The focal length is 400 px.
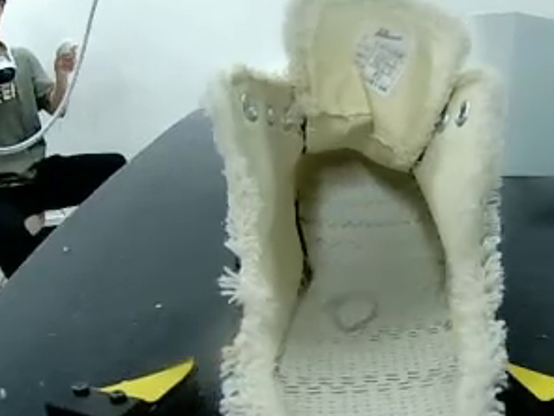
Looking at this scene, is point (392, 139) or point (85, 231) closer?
point (392, 139)

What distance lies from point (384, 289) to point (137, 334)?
0.111 meters

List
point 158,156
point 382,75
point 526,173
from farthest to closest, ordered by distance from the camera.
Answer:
point 158,156 > point 526,173 > point 382,75

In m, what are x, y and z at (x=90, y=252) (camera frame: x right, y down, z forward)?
(-0.123, 0.026, 0.236)

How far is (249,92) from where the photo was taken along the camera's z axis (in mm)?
143

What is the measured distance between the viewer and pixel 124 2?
1.418m

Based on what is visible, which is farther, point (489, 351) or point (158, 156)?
point (158, 156)

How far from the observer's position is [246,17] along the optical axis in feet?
4.620

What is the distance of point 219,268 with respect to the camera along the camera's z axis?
20.5cm

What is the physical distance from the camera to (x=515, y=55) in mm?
249

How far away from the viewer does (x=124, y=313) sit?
0.177 metres

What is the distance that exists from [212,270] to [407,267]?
0.099 meters

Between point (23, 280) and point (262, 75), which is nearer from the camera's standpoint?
point (262, 75)

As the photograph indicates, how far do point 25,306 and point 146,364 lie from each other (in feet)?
0.332

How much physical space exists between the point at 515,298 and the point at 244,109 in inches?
5.78

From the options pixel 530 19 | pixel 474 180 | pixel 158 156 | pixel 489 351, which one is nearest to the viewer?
pixel 489 351

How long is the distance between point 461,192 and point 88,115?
183.5 cm

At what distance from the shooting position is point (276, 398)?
77 millimetres

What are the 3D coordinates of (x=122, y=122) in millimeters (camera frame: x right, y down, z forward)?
(-697, -378, 1637)

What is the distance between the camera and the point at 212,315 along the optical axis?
6.73 inches

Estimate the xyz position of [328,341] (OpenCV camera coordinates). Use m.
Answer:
(0.018, 0.048, 0.135)

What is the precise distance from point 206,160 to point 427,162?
0.867ft

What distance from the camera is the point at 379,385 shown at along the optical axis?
11.3 centimetres
